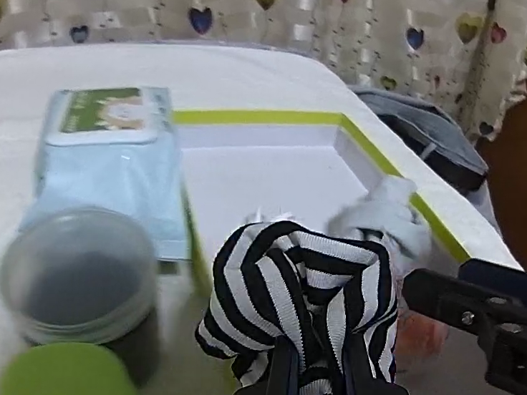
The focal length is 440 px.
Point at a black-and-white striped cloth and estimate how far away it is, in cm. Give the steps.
Position in the image: (281, 278)
Opposite edges: (206, 311), (393, 355)
Size in the image = √((393 − 206)² + (355 − 311)²) = 192 px
True size ≈ 5.7 cm
Distance = focal length × true size ÷ size in the image = 440 × 5.7 ÷ 192 = 13.1 cm
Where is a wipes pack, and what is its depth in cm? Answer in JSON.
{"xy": [107, 149], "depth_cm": 20.8}
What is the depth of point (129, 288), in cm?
16.0
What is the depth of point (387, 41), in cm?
87.0
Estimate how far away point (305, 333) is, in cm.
11.5
